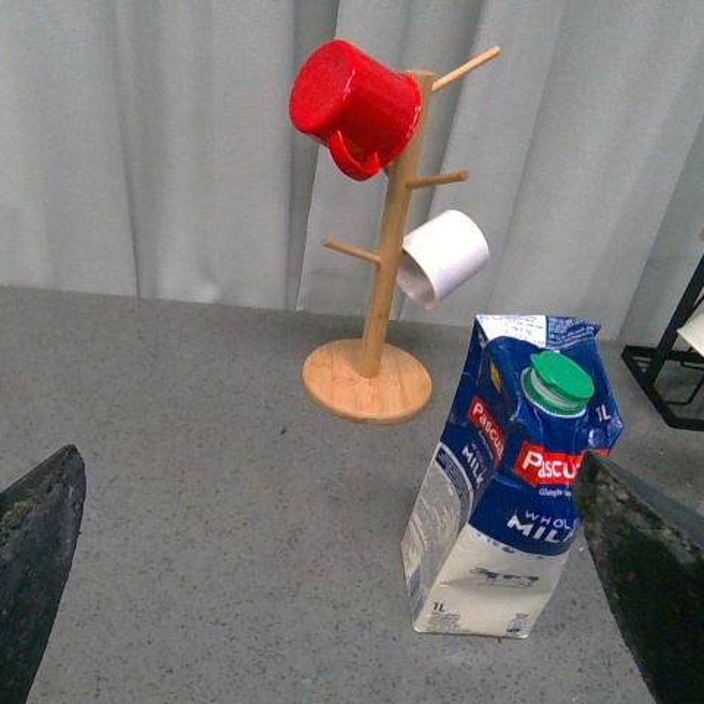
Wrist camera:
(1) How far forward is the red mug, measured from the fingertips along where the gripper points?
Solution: 35.2 centimeters
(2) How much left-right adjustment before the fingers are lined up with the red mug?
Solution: 5.0 centimeters to the right
